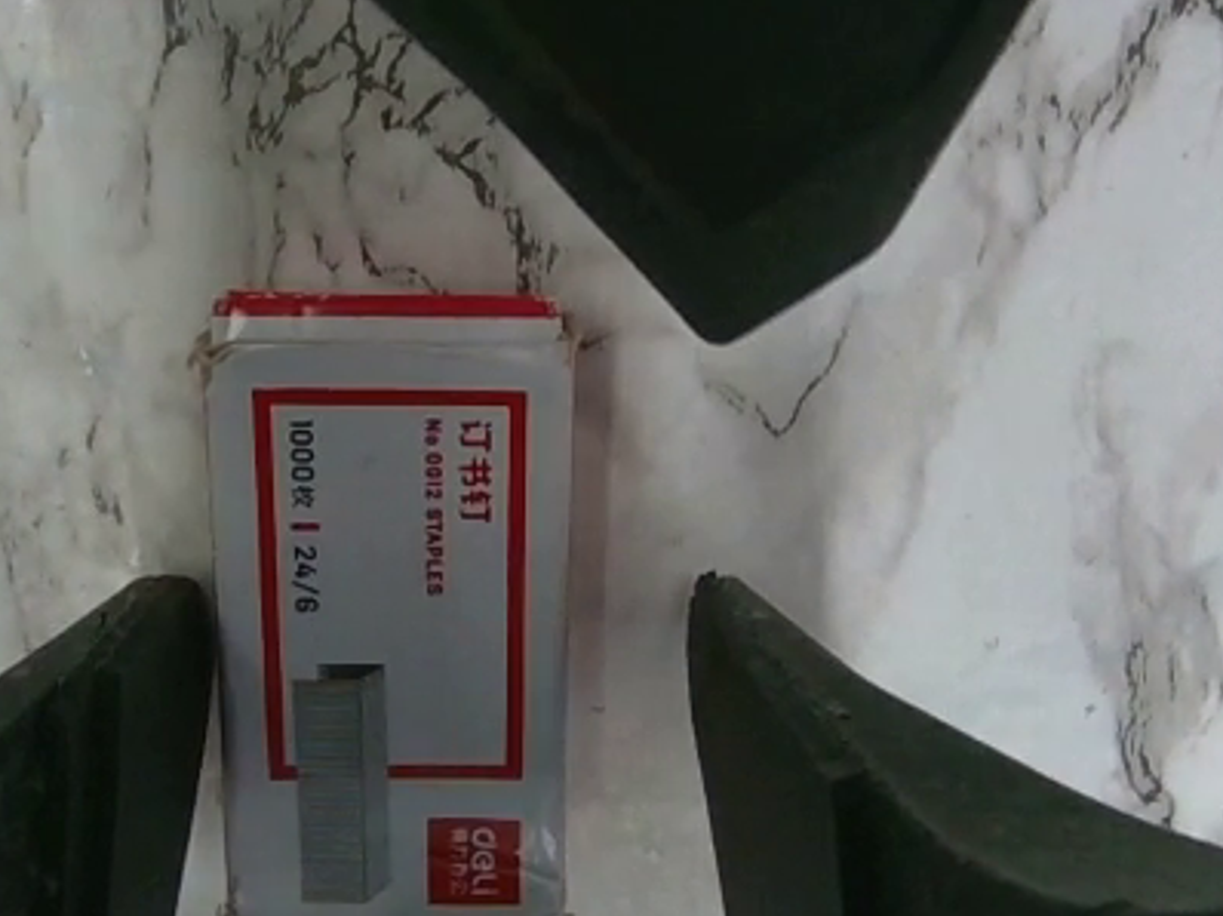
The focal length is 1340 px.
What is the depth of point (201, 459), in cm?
14.9
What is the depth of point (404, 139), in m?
0.14
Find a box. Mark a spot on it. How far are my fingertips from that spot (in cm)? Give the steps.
Where the fingertips would meet: at (444, 601), depth ≈ 14.9 cm
Box: at (388, 401), depth ≈ 13.1 cm
Ahead = object depth - fingertip depth = 13.1 - 14.9 = -1.8 cm
Right of the fingertips ≈ -0.5 cm
Down from the fingertips ≈ -2.2 cm
Distance = sqrt(ahead^2 + right^2 + down^2) = sqrt((-1.8)^2 + (-0.5)^2 + (-2.2)^2) = 2.9 cm
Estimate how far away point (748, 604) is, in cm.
12.8
